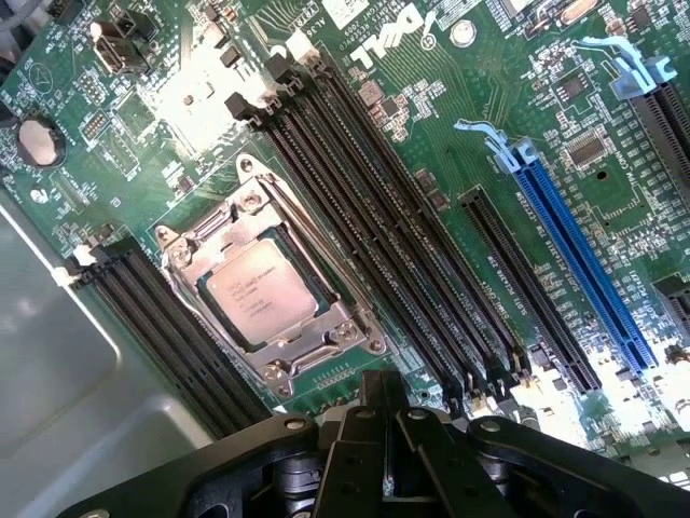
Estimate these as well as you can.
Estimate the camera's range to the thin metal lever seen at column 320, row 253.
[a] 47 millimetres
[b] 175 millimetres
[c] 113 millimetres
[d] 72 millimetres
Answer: b
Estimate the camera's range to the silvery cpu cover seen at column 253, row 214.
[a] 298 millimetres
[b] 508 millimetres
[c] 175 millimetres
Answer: c
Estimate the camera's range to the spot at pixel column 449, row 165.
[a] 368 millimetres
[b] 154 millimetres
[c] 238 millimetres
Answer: b
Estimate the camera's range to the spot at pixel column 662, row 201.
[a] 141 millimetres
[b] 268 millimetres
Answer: a
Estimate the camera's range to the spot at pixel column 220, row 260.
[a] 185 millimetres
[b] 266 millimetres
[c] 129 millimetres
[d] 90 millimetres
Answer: a
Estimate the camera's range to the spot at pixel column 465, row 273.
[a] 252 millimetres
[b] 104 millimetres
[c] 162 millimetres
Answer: c
